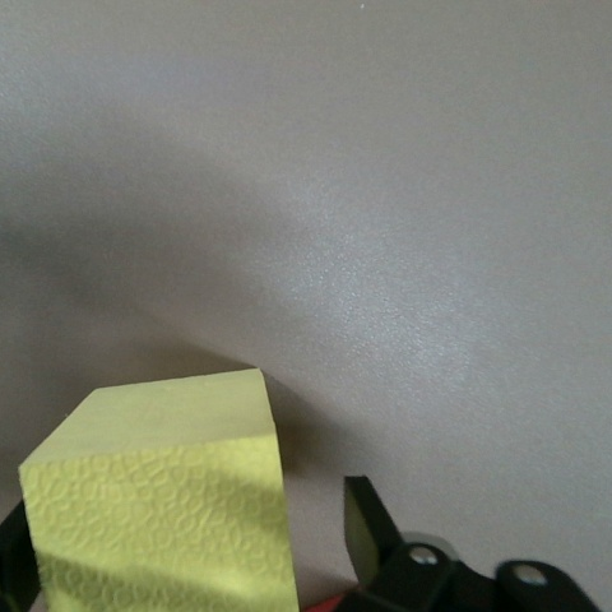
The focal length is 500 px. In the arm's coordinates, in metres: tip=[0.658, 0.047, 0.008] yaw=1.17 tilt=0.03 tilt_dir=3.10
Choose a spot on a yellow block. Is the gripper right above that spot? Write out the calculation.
Yellow block: pixel (153, 496)
Where the gripper would land: (205, 487)
Offset right in the image ≈ -0.008 m
Offset up in the image ≈ 0.022 m
Image right, in the arm's axes = (cos(yaw), sin(yaw)) = (cos(1.17), sin(1.17)) = (0.390, 0.921)
Image up, in the arm's axes = (-sin(yaw), cos(yaw)) = (-0.921, 0.390)
Move = offset right · image right + offset up · image up = -0.008 · (0.390, 0.921) + 0.022 · (-0.921, 0.390) = (-0.023, 0.001) m
Target = tip + move = (0.658, 0.047) + (-0.023, 0.001) = (0.635, 0.048) m
Distance to move = √((-0.023)² + 0.001²) = 0.023 m
Lined up (within 0.02 m)? 0.023 ≥ 0.02, so no
